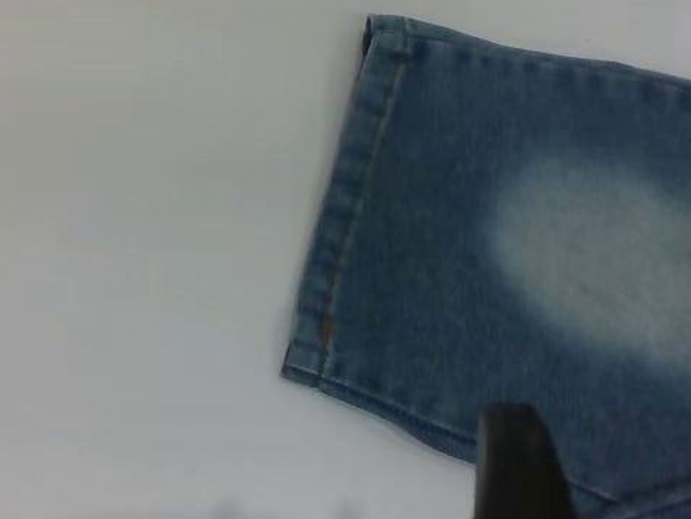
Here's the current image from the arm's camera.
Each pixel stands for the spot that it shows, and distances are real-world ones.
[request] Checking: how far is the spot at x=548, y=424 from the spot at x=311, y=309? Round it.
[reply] 12 cm
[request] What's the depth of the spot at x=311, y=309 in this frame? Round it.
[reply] 40 cm
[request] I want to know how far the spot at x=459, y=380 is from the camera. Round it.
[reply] 40 cm
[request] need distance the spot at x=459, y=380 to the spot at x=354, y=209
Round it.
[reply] 9 cm
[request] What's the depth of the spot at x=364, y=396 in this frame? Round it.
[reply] 39 cm
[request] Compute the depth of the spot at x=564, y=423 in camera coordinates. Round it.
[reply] 40 cm
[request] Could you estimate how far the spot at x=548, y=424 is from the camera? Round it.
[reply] 40 cm
